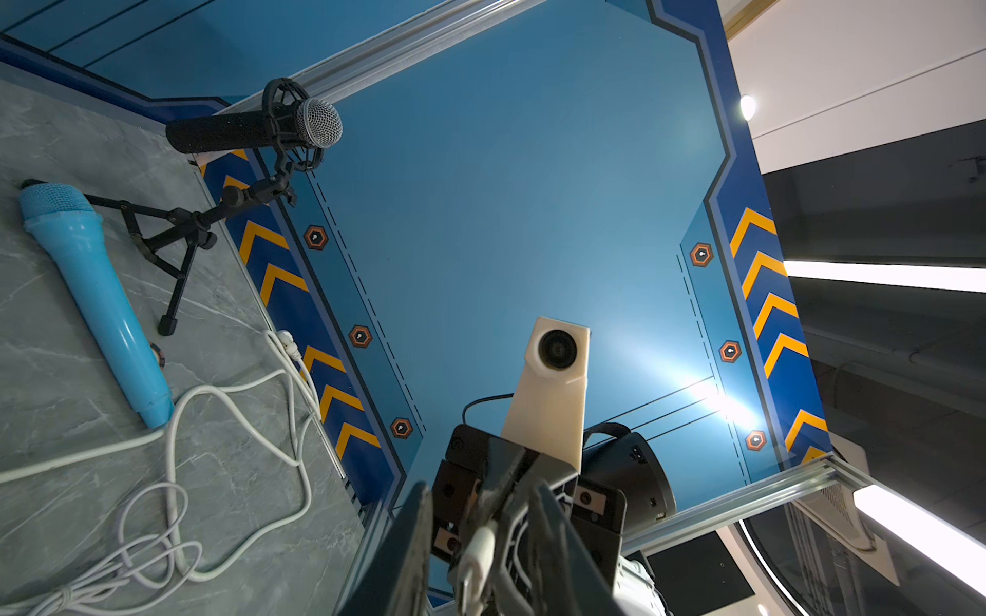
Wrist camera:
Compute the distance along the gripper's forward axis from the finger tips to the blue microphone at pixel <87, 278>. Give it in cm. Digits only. 24.0
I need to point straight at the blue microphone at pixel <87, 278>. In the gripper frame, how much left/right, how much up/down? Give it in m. left by 0.376, down by 0.041
